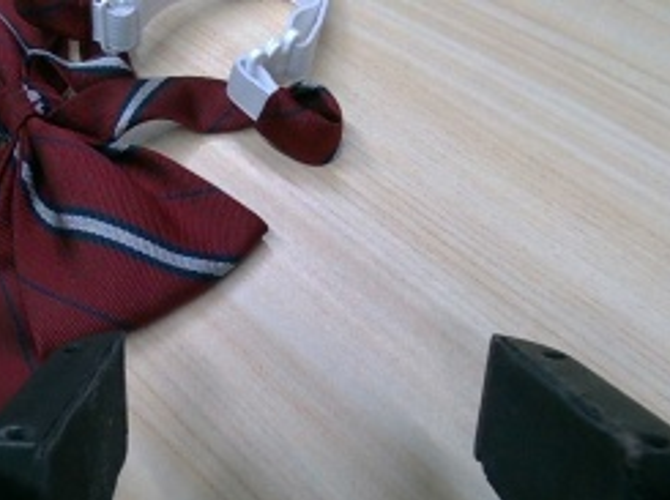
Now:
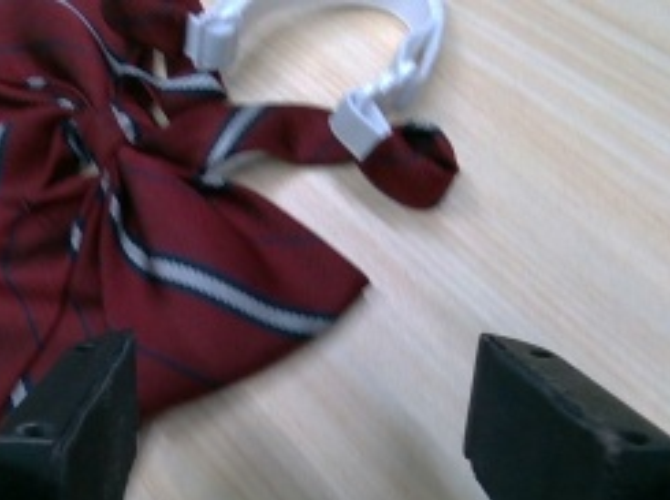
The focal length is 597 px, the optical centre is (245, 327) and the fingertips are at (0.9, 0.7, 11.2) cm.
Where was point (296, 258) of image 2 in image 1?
[200, 210]
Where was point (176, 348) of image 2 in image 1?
[86, 295]
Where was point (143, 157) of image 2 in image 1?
[52, 126]
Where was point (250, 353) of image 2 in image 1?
[158, 296]
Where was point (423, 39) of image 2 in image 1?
[312, 15]
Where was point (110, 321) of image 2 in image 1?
[22, 273]
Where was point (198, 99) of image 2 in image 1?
[104, 76]
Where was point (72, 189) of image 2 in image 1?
out of view
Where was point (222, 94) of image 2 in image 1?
[129, 72]
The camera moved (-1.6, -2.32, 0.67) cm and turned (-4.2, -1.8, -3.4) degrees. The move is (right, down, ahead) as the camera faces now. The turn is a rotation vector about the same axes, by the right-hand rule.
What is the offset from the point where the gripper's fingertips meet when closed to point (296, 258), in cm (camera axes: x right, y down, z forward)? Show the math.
In image 1: (200, 210)
Lens distortion: small
Without the rotation = (200, 210) rotated by (4.2, 1.8, 3.4) degrees = (227, 162)
Disparity in y = 162 - 258 = -96 px
Pixels from centre = 162 - 327 = -165 px
Depth = (focal length * move down - pixels from centre * move ahead) / disparity = (597 * (-2.32) - (-165) * 0.67) / (-96) = (-1385.04 - (-110.55)) / (-96) = -1274.49 / (-96) = 13.3 cm
Right of the camera = (x - centre x) * depth / focal length = (296 - 245) * 13.3 / 597 = 1.1 cm
Down from the camera = (y - centre y) * depth / focal length = (258 - 327) * 13.3 / 597 = -1.5 cm
From the fingertips = (right, down, depth) - fingertips = (1.1, -1.5, 13.3) - (0.9, 0.7, 11.2) = (0.2, -2.2, 2.1) cm
Between the fingers? no
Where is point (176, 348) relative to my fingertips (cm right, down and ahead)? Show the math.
In image 1: (86, 295)
Lens distortion: small
Without the rotation = (86, 295) rotated by (4.2, 1.8, 3.4) degrees = (108, 242)
Disparity in y = 242 - 348 = -106 px
Pixels from centre = 242 - 327 = -85 px
Depth = (focal length * move down - pixels from centre * move ahead) / disparity = (597 * (-2.32) - (-85) * 0.67) / (-106) = (-1385.04 - (-56.95)) / (-106) = -1328.09 / (-106) = 12.5 cm
Right of the camera = (x - centre x) * depth / focal length = (176 - 245) * 12.5 / 597 = -1.4 cm
Down from the camera = (y - centre y) * depth / focal length = (348 - 327) * 12.5 / 597 = 0.4 cm
From the fingertips = (right, down, depth) - fingertips = (-1.4, 0.4, 12.5) - (0.9, 0.7, 11.2) = (-2.3, -0.3, 1.3) cm
Between the fingers? maybe
